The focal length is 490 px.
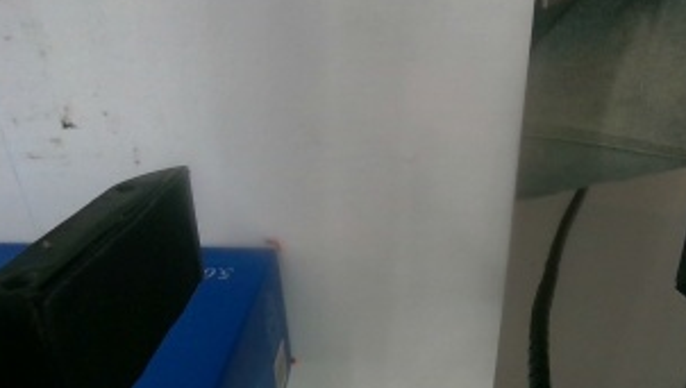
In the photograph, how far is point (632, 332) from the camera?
44.13 inches

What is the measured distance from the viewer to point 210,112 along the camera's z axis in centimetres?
28.0

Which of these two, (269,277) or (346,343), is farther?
(346,343)

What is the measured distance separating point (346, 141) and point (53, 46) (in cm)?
16.4

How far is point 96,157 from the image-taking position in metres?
0.300

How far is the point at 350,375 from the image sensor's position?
0.355 m

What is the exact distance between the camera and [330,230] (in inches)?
11.98

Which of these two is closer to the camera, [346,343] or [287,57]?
[287,57]

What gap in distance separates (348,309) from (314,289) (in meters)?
0.027

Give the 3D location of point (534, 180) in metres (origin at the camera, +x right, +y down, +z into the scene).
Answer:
(0.166, -0.012, 0.412)

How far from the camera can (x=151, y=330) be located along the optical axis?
0.084 metres

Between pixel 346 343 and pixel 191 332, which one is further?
pixel 346 343

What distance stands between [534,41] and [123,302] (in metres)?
0.392

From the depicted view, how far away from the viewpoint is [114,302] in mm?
74

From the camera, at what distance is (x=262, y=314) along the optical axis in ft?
0.934

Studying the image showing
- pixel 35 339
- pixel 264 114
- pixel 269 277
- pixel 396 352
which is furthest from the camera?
pixel 396 352

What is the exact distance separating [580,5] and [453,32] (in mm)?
209

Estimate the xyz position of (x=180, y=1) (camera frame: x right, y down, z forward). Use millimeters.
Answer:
(-82, -99, 255)

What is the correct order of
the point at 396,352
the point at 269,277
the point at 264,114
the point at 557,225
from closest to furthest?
the point at 264,114 → the point at 269,277 → the point at 396,352 → the point at 557,225

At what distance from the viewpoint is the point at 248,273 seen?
11.56 inches

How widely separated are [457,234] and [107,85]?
0.709 ft

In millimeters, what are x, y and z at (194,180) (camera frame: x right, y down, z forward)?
(-87, -8, 300)

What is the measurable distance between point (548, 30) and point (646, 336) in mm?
1035
